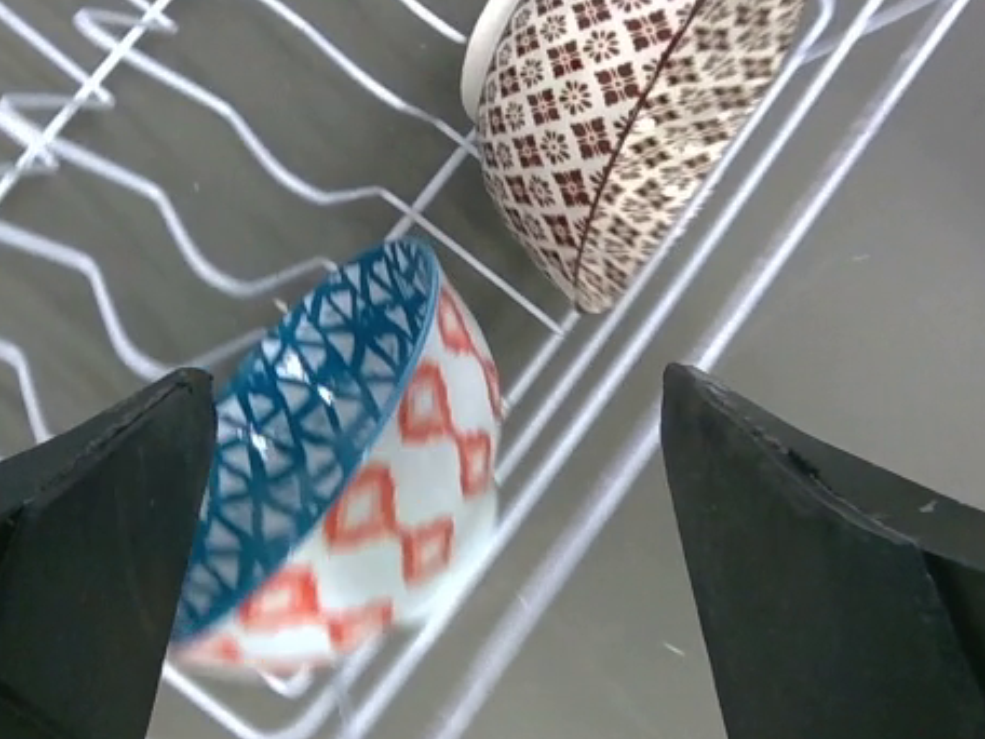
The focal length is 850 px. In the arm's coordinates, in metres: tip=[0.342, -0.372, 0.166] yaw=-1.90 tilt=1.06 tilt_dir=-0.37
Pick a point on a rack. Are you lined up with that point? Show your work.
Rack: at (303, 722)
Where the gripper would land if it went straight down: (427, 394)
Error right in the picture ≈ -0.032 m
Error up in the picture ≈ -0.100 m
Picture right, in the arm's axes = (cos(yaw), sin(yaw)) = (cos(-1.90), sin(-1.90)) = (-0.323, -0.946)
Picture up, in the arm's axes = (-sin(yaw), cos(yaw)) = (0.946, -0.323)
Move = error right × picture right + error up × picture up = -0.032 × (-0.323, -0.946) + (-0.100) × (0.946, -0.323) = (-0.084, 0.063) m
Goal = tip + move = (0.342, -0.372) + (-0.084, 0.063) = (0.258, -0.309) m
Distance to move = √((-0.084)² + 0.063²) = 0.105 m
Lined up (within 0.02 m)? 0.105 ≥ 0.02, so no
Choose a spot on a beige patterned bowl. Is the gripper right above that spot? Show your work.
Beige patterned bowl: at (625, 50)
Where the gripper would land if it went straight down: (427, 394)
Error right in the picture ≈ 0.042 m
Error up in the picture ≈ 0.074 m
Picture right, in the arm's axes = (cos(yaw), sin(yaw)) = (cos(-1.90), sin(-1.90)) = (-0.323, -0.946)
Picture up, in the arm's axes = (-sin(yaw), cos(yaw)) = (0.946, -0.323)
Move = error right × picture right + error up × picture up = 0.042 × (-0.323, -0.946) + 0.074 × (0.946, -0.323) = (0.056, -0.064) m
Goal = tip + move = (0.342, -0.372) + (0.056, -0.064) = (0.398, -0.436) m
Distance to move = √(0.056² + (-0.064)²) = 0.085 m
Lined up (within 0.02 m)? 0.085 ≥ 0.02, so no
